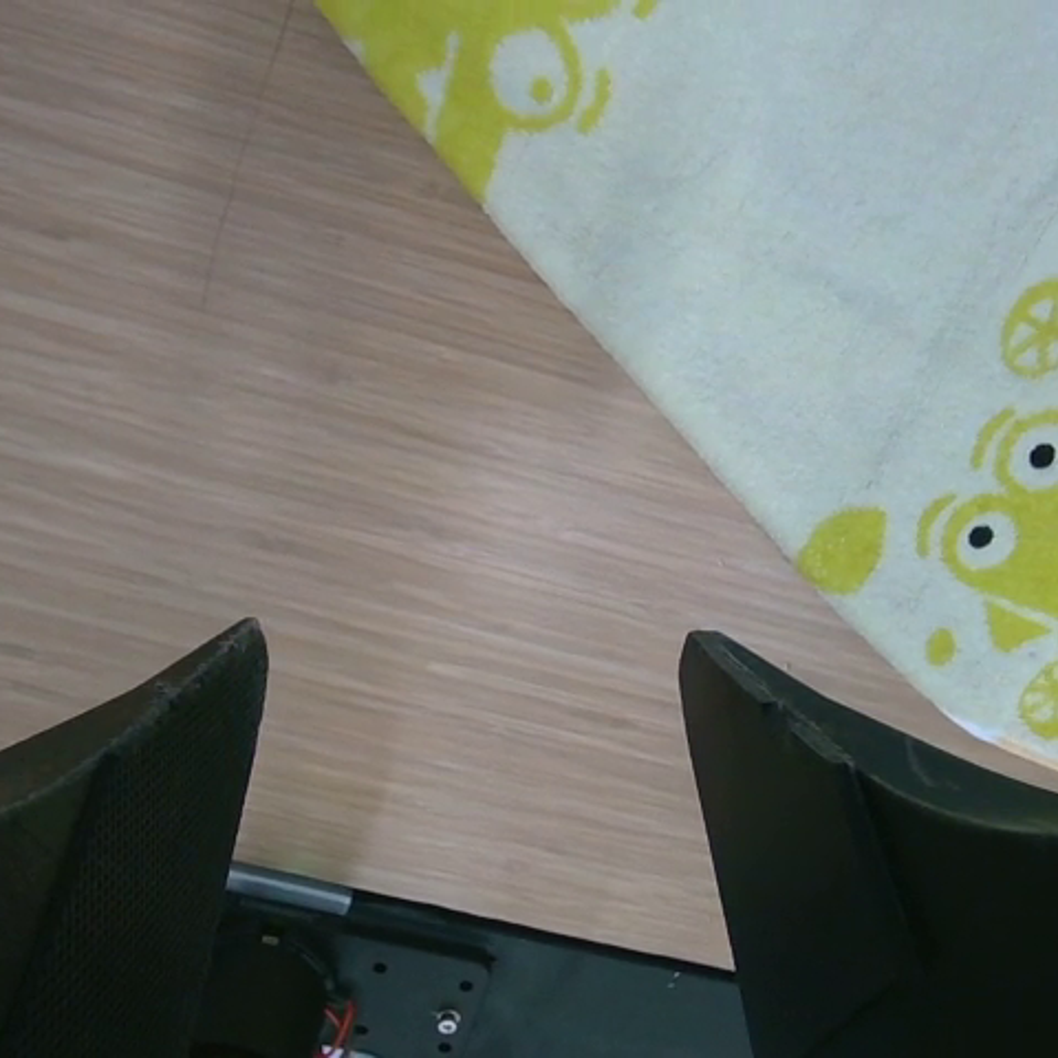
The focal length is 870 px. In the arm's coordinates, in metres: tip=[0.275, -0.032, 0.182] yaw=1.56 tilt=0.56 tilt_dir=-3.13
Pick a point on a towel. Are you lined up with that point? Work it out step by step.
Towel: pixel (882, 241)
Spot straight below the gripper: (489, 435)
Error right in the picture ≈ 0.131 m
Error up in the picture ≈ 0.068 m
Picture right, in the arm's axes = (cos(yaw), sin(yaw)) = (cos(1.56), sin(1.56)) = (0.011, 1.000)
Picture up, in the arm's axes = (-sin(yaw), cos(yaw)) = (-1.000, 0.011)
Move = error right × picture right + error up × picture up = 0.131 × (0.011, 1.000) + 0.068 × (-1.000, 0.011) = (-0.067, 0.132) m
Target = tip + move = (0.275, -0.032) + (-0.067, 0.132) = (0.208, 0.100) m
Distance to move = √((-0.067)² + 0.132²) = 0.148 m
Lined up (within 0.02 m)? 0.148 ≥ 0.02, so no
